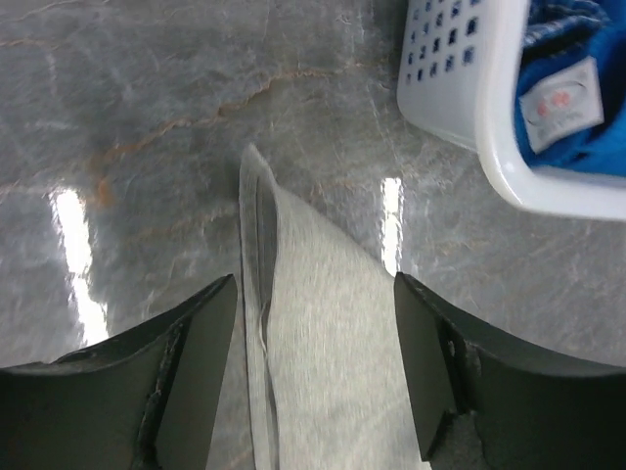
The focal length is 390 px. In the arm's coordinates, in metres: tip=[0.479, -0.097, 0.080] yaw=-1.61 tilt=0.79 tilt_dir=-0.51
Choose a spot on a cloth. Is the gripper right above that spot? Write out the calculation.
Cloth: at (331, 406)
Where the gripper would land: (265, 249)
Offset right in the image: about 0.045 m
Offset up in the image: about -0.114 m
Image right, in the arm's axes = (cos(yaw), sin(yaw)) = (cos(-1.61), sin(-1.61)) = (-0.039, -0.999)
Image up, in the arm's axes = (-sin(yaw), cos(yaw)) = (0.999, -0.039)
Move = offset right * image right + offset up * image up = 0.045 * (-0.039, -0.999) + (-0.114) * (0.999, -0.039) = (-0.116, -0.041) m
Goal = tip + move = (0.479, -0.097) + (-0.116, -0.041) = (0.363, -0.138) m
Length of the move = sqrt((-0.116)^2 + (-0.041)^2) = 0.123 m
Lined up (within 0.02 m)? 0.123 >= 0.02, so no
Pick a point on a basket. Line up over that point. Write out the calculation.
Basket: at (462, 51)
Where the gripper would land: (265, 249)
Offset right in the image: about 0.061 m
Offset up in the image: about 0.089 m
Image right, in the arm's axes = (cos(yaw), sin(yaw)) = (cos(-1.61), sin(-1.61)) = (-0.039, -0.999)
Image up, in the arm's axes = (-sin(yaw), cos(yaw)) = (0.999, -0.039)
Move = offset right * image right + offset up * image up = 0.061 * (-0.039, -0.999) + 0.089 * (0.999, -0.039) = (0.087, -0.064) m
Goal = tip + move = (0.479, -0.097) + (0.087, -0.064) = (0.566, -0.161) m
Length of the move = sqrt(0.087^2 + (-0.064)^2) = 0.108 m
Lined up already (within 0.02 m)? 0.108 >= 0.02, so no
